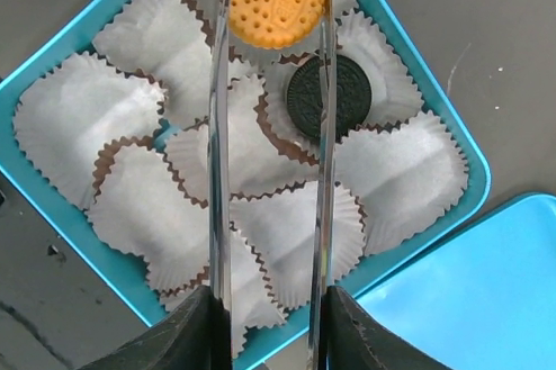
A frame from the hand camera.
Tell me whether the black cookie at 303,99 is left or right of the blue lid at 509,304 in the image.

left

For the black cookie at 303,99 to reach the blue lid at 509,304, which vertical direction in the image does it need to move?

down

